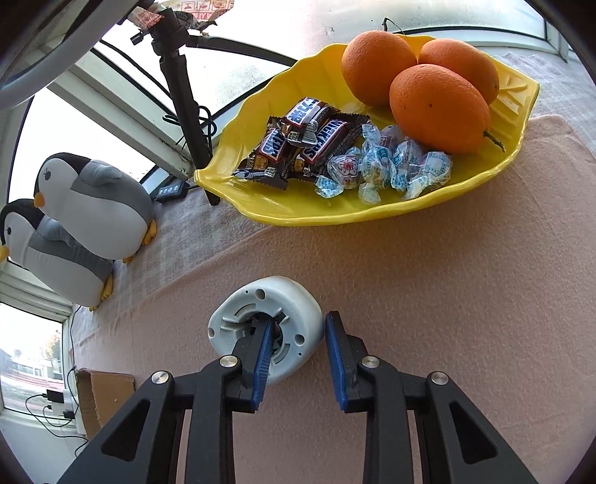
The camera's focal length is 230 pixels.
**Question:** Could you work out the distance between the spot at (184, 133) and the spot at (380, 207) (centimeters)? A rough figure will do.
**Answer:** Straight line: 18cm.

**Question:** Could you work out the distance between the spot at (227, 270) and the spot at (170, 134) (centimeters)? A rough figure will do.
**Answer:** Straight line: 21cm.

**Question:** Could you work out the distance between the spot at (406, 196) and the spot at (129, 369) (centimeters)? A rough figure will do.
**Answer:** Straight line: 37cm.

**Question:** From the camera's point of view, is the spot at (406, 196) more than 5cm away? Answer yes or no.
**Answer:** Yes.

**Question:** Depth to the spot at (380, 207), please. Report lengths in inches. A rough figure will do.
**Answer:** Looks like 4in.

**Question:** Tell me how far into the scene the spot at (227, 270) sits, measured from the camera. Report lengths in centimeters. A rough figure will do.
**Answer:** That's 19cm.

